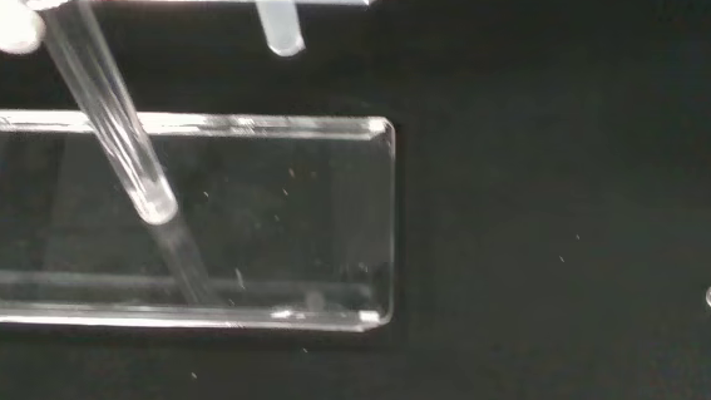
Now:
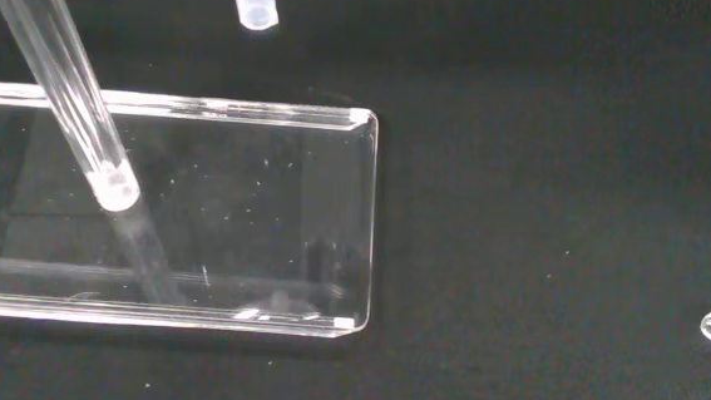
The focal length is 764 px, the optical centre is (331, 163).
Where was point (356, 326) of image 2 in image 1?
[381, 319]
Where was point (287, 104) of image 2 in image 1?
[309, 117]
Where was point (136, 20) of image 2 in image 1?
[164, 46]
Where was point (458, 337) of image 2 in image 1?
[476, 325]
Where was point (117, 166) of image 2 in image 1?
[155, 182]
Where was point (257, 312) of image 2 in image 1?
[289, 311]
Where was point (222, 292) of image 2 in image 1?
[256, 294]
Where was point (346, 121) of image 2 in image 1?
[365, 130]
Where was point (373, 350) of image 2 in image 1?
[397, 340]
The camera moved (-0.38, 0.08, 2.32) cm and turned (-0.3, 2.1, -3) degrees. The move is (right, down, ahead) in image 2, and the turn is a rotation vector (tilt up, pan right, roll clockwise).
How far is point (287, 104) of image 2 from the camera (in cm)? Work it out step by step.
Same point in image 1: (309, 117)
Lens distortion: small
Corrected for the turn = (309, 117) rotated by (0.3, -2.1, 3) degrees = (283, 111)
Shift in y = 111 - 104 = 7 px, too small to triangulate
Depth by eye ≈ 32.9 cm
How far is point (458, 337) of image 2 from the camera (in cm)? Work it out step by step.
Same point in image 1: (476, 325)
Lens distortion: small
Corrected for the turn = (476, 325) rotated by (0.3, -2.1, 3) degrees = (439, 326)
Shift in x = 439 - 458 = -19 px
Pixels from centre = 439 - 331 = 108 px
Depth = (focal length * move right - pixels from centre * move ahead) / shift = (764 * (-0.38) - 108 * 2.32) / (-19) = (-290.32 - 250.56) / (-19) = -540.88 / (-19) = 28.5 cm
